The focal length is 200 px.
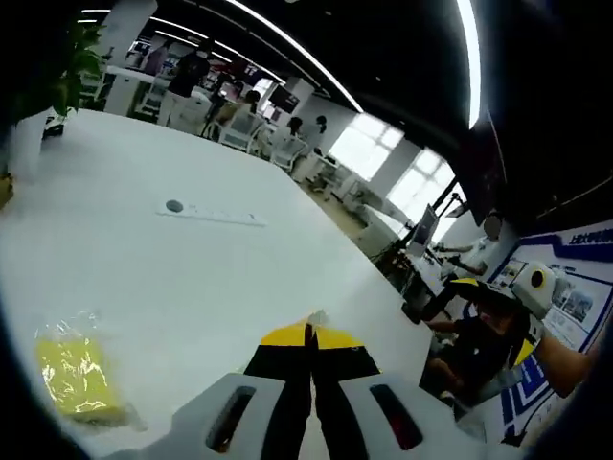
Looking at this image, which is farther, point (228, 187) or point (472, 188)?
point (472, 188)

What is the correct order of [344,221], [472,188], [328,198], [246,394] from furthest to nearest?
[328,198] > [344,221] > [472,188] > [246,394]

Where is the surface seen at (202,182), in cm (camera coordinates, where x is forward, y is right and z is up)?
(50.3, -30.2, 13.3)

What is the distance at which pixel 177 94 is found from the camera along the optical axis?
5.483ft

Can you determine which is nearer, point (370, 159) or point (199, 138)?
point (199, 138)

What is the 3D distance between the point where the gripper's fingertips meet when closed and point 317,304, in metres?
0.30

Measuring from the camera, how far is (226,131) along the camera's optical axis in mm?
2144

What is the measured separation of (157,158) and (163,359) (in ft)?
1.75

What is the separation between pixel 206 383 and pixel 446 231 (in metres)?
4.79

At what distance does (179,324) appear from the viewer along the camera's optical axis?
19.7 centimetres

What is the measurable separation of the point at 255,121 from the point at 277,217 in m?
2.28

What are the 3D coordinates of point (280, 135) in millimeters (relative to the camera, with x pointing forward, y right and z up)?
(2807, -452, 1418)

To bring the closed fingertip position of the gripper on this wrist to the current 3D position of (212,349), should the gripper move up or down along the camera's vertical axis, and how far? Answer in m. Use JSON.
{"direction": "down", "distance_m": 0.099}

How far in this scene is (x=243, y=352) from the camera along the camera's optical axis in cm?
22.5

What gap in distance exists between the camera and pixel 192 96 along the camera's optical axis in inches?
75.18

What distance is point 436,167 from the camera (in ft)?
13.36

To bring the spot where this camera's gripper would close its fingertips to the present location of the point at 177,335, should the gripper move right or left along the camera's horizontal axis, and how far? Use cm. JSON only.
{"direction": "left", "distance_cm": 15.8}

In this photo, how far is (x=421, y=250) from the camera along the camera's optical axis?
97.8cm

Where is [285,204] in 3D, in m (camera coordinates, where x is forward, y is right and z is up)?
(0.749, -0.090, 0.094)

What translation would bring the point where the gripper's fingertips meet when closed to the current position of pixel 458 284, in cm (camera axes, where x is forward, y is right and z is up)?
(8.4, 19.8, -2.1)

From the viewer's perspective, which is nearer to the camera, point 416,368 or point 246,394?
point 246,394

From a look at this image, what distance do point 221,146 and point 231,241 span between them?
0.69 m

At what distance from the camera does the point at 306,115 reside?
6.13 meters

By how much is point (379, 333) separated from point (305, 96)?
23.817ft

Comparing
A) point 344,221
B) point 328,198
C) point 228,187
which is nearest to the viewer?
point 228,187

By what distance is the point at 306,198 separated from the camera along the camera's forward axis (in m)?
0.98

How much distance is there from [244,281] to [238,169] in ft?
1.81
